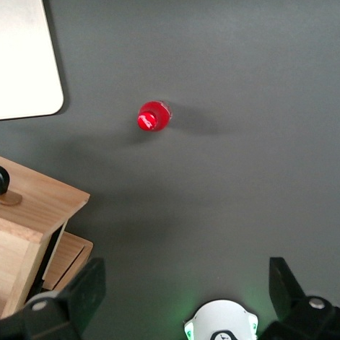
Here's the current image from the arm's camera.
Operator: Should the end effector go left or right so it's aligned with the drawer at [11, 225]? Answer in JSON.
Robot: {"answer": "left"}
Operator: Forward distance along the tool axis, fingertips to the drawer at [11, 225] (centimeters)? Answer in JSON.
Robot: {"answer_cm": 14.4}
